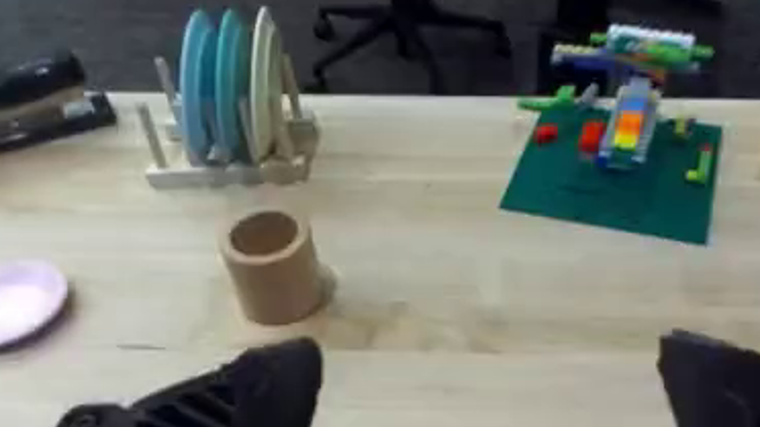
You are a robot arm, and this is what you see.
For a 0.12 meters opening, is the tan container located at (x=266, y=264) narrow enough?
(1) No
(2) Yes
(2) Yes
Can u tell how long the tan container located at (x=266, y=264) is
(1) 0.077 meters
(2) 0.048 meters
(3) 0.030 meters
(1) 0.077 meters
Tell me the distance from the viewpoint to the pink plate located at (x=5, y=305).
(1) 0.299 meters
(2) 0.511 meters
(2) 0.511 meters
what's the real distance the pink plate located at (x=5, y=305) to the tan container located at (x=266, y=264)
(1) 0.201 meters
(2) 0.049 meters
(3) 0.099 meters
(1) 0.201 meters
